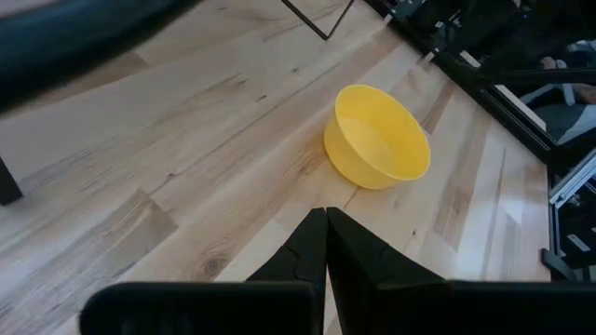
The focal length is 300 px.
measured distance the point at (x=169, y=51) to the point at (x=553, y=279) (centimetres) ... 54.0
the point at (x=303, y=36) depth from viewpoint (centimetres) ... 42.2
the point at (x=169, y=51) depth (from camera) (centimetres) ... 29.6
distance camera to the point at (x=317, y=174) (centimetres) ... 29.9
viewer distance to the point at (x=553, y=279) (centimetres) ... 39.3
